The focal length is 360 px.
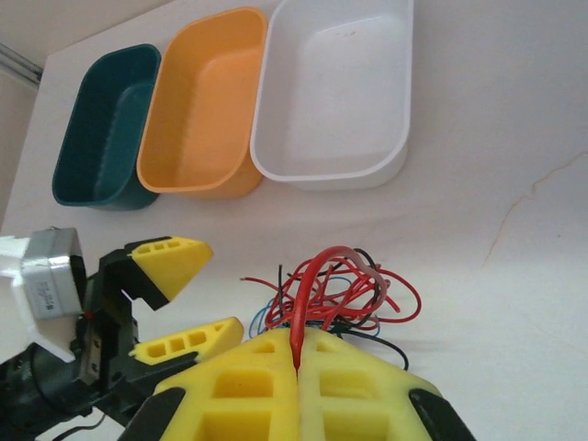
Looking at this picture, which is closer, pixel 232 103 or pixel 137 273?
pixel 137 273

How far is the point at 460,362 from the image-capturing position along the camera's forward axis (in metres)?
0.308

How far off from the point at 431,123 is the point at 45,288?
0.360 metres

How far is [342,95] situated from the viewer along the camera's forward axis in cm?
42.7

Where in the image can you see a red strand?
(308, 294)

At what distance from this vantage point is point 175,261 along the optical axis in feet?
0.995

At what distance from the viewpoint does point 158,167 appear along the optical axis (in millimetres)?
474

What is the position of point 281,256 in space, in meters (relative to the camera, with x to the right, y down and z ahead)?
(-0.012, 0.041, 0.406)

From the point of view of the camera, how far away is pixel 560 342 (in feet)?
0.930

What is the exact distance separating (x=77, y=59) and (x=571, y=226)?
84.3 cm

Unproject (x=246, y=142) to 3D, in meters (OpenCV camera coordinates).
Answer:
(-0.049, -0.083, 0.387)

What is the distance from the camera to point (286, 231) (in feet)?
1.354

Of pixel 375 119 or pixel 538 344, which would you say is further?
pixel 375 119

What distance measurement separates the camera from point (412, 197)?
36.4cm

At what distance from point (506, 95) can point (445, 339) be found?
0.797 ft

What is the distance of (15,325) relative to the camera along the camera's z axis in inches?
22.43

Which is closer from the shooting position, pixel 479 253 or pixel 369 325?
pixel 479 253

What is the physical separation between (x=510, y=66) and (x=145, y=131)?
0.421 metres

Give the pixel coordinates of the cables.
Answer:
[335, 294]
